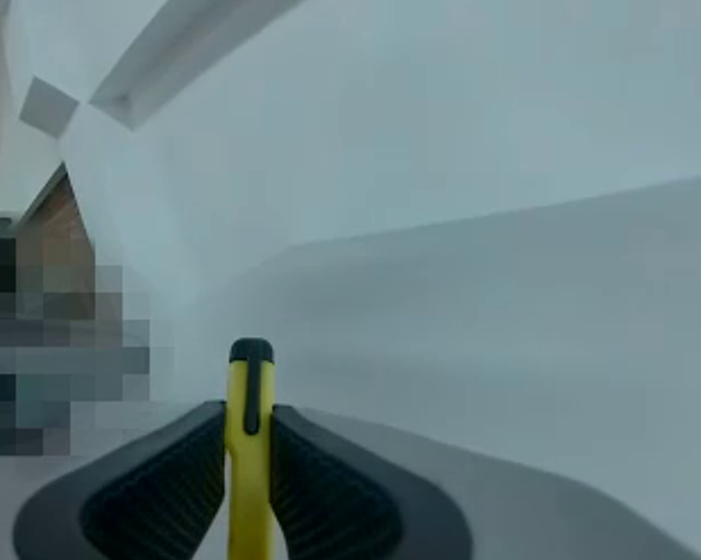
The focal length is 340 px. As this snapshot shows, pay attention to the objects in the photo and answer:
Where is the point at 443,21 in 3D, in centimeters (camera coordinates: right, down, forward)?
(20.9, -49.3, 57.3)

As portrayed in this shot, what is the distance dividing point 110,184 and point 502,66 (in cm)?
132.0

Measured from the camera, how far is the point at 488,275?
443mm

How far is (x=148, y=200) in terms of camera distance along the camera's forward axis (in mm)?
1191

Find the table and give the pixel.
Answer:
(631, 300)

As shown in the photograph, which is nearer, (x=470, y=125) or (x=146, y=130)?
(x=470, y=125)

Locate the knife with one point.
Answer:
(248, 529)

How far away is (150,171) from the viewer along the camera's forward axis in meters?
1.19

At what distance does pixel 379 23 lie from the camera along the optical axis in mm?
622

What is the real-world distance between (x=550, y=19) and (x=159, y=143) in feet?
4.12

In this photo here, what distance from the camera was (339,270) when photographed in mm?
629

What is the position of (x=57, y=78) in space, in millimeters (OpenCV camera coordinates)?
(-1081, -761, 847)

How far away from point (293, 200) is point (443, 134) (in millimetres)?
435

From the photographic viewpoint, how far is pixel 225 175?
1.00 m

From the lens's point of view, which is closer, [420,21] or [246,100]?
[420,21]

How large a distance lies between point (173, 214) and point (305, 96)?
0.78m

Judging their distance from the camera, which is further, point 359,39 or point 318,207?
point 318,207

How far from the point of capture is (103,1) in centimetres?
71.7

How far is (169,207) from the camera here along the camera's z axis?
3.989 feet
